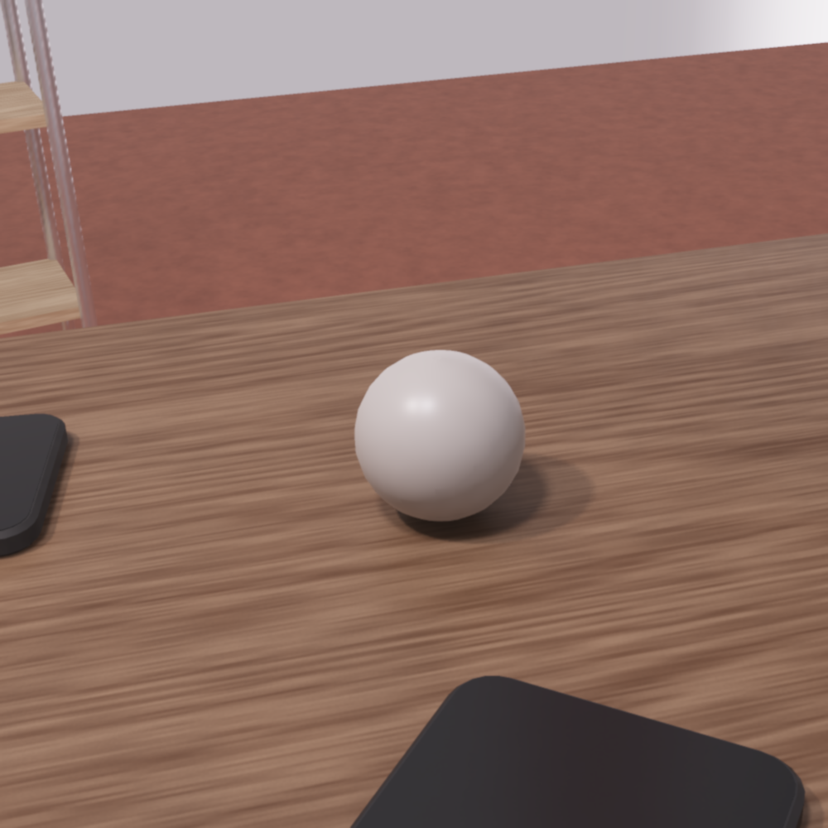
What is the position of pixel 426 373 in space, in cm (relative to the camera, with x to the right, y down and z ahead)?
(0.3, -1.1, 33.9)

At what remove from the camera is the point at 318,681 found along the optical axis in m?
0.30

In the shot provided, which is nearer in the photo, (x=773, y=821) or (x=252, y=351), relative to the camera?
(x=773, y=821)

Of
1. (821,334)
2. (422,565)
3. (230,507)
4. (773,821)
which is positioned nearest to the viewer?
(773,821)

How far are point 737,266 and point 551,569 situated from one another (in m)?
0.23

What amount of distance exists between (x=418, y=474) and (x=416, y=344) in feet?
0.45

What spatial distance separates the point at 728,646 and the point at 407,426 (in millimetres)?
96

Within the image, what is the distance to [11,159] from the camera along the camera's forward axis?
412.0 cm

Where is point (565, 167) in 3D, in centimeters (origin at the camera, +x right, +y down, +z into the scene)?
(44.5, -72.5, 378.2)

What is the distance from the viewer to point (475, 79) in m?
4.83

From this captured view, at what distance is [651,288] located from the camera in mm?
504

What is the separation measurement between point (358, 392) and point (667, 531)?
0.13 meters

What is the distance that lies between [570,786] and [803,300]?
28.5 cm

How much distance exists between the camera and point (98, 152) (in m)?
4.14

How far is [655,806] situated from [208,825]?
9.0cm

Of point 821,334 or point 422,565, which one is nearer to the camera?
point 422,565

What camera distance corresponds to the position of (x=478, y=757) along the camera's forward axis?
10.39 inches

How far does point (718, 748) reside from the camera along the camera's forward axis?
0.26m

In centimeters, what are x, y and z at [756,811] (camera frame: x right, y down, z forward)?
(6.6, 7.7, 24.7)

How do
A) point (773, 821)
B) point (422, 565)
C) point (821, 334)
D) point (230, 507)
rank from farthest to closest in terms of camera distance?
point (821, 334) → point (230, 507) → point (422, 565) → point (773, 821)

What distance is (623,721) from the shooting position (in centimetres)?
27.2

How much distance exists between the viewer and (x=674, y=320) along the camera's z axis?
18.73 inches

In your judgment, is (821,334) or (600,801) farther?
(821,334)
